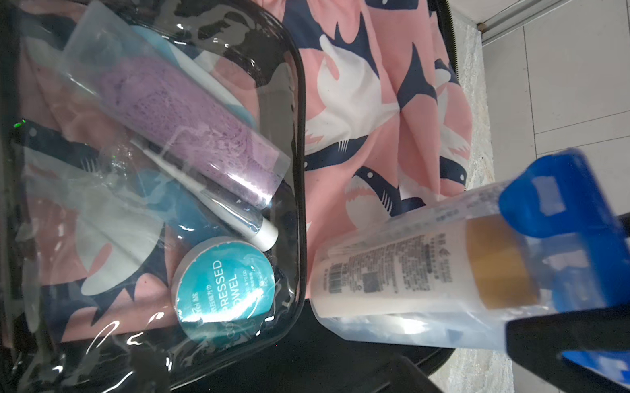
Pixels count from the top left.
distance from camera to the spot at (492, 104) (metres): 0.59
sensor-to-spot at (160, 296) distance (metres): 0.13
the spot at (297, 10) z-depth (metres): 0.18
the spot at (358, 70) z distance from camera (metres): 0.21
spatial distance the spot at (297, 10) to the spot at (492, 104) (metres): 0.54
